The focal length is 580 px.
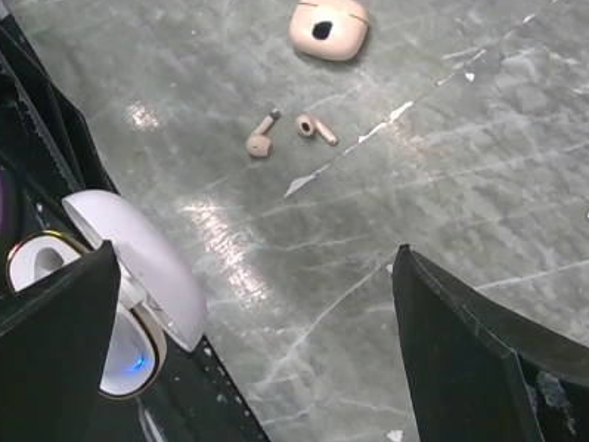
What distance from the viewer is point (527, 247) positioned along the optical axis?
0.380 m

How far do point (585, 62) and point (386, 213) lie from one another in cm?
16.6

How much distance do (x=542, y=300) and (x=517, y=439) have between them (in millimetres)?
327

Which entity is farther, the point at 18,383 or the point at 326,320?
the point at 326,320

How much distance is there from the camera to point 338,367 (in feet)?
1.293

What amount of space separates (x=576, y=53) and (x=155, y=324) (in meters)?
0.349

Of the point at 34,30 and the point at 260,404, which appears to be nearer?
the point at 260,404

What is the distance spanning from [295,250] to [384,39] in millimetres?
164

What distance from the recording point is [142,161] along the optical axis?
0.438 m

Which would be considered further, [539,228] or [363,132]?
[363,132]

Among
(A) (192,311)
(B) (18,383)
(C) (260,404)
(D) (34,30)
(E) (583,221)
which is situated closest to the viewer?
(B) (18,383)

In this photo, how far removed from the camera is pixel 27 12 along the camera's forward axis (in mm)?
475

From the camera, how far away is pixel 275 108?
423 mm

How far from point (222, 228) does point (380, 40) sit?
17.7 cm

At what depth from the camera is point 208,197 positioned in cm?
42.5

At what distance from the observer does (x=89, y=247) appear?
166 mm

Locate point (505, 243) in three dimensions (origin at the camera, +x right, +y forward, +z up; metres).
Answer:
(0.137, 0.383, -0.014)

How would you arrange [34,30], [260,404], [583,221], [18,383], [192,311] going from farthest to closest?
[34,30], [260,404], [583,221], [192,311], [18,383]

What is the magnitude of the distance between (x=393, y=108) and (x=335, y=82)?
46mm

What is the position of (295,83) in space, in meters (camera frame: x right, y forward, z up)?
(0.001, 0.422, 0.101)

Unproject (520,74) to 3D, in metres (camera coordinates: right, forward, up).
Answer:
(0.153, 0.393, 0.099)

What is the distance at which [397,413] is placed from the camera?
384 millimetres

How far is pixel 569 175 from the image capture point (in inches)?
14.98
